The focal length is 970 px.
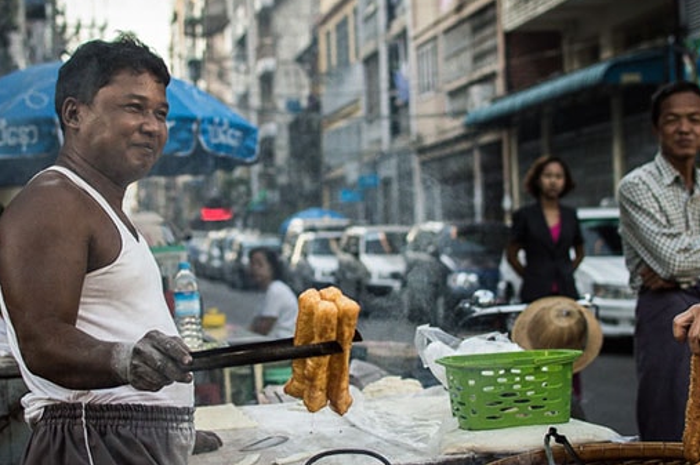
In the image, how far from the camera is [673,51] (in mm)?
16878

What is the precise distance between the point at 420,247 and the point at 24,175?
29.1 feet

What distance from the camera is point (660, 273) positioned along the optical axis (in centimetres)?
430

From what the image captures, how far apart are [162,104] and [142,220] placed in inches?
201

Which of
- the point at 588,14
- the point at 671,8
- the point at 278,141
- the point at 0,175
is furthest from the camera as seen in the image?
the point at 278,141

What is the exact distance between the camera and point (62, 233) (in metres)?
2.27

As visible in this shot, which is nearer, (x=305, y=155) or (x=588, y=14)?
(x=588, y=14)

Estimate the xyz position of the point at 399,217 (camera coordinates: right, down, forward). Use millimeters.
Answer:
(1828, -558, 35643)

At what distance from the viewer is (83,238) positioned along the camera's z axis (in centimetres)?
230

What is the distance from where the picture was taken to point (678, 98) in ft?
14.7

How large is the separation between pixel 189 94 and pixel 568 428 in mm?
5197

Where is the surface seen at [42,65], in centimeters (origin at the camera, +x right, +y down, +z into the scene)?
(-247, -134, 778)

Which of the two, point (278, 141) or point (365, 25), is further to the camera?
point (278, 141)

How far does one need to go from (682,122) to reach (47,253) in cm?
316

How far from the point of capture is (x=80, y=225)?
231 cm

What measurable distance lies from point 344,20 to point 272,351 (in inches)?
1581

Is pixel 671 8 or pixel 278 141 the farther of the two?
pixel 278 141

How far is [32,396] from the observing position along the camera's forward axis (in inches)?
96.3

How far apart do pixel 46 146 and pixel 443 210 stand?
26276 millimetres

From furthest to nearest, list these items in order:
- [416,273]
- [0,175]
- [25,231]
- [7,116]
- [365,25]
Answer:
1. [365,25]
2. [416,273]
3. [0,175]
4. [7,116]
5. [25,231]

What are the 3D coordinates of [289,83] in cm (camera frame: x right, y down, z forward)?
(-357, -876, 5702)

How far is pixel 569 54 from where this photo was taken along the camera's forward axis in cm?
2310

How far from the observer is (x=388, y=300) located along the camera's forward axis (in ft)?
29.2
